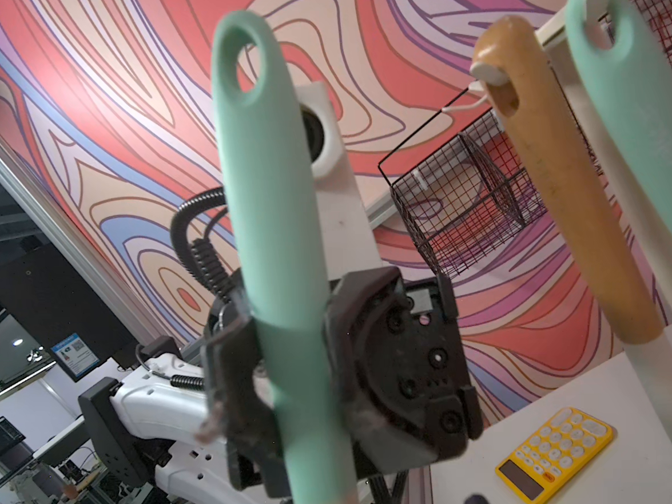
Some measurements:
The object referred to as the yellow calculator at [553, 456] is roughly 14.0 cm long.
As for the grey slotted turner at [655, 151] and the yellow calculator at [553, 456], the farther away is the yellow calculator.
The yellow calculator at [553, 456] is roughly 7.4 cm across.
Measured from the camera, the brown-handled utensil at [565, 193] is 13.7 cm away.
